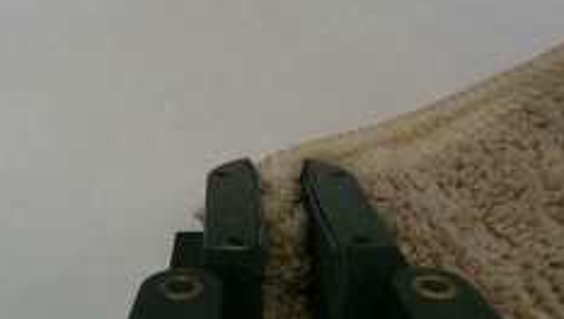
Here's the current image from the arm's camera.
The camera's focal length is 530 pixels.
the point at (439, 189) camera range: 4 in
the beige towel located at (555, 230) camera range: 4 in
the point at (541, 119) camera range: 4 in
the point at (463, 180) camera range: 4 in
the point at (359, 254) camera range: 3 in
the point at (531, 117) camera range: 4 in
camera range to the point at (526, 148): 4 in
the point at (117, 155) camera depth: 6 in
